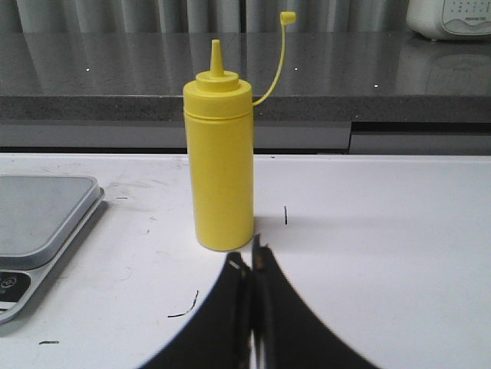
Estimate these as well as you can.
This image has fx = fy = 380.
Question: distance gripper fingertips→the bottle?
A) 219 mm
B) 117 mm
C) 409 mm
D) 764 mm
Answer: A)

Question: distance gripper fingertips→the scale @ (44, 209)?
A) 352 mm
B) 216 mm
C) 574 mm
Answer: A)

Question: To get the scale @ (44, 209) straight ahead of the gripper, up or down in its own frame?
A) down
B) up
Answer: A)

